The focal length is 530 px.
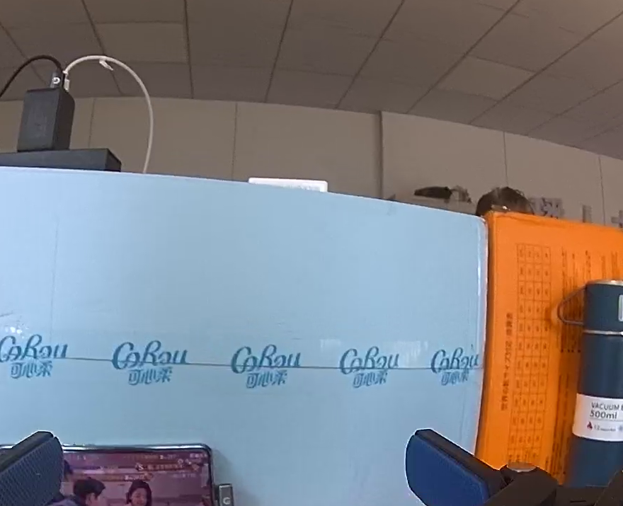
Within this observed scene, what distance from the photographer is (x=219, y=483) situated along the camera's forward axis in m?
0.37

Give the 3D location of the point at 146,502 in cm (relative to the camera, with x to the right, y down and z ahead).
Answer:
(-11.4, 17.7, 33.2)

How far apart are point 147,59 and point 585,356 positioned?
359.9 cm

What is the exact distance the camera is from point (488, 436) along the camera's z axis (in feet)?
1.51

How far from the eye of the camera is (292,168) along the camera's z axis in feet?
13.76

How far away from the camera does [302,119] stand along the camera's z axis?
4255 millimetres

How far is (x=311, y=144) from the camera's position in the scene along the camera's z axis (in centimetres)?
424.0

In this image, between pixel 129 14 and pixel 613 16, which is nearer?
pixel 613 16

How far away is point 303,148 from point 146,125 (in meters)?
1.26

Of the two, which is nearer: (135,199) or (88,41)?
(135,199)

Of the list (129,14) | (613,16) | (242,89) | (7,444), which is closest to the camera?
(7,444)

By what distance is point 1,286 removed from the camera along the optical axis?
330mm

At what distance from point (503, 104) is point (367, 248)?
4.00 metres

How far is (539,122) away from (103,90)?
11.851ft

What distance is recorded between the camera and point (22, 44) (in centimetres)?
301.4

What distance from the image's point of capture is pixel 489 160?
4.40 meters

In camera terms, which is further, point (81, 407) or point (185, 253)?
point (185, 253)

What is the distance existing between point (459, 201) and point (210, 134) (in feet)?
6.56

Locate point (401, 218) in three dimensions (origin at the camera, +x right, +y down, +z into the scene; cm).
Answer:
(7.7, -3.0, 45.1)

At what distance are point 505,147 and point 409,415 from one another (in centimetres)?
446.9

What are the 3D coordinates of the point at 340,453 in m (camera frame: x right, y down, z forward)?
(0.027, 0.160, 0.406)

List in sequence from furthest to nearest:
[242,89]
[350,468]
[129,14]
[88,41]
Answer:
[242,89] → [88,41] → [129,14] → [350,468]

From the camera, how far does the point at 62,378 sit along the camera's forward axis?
1.107 ft
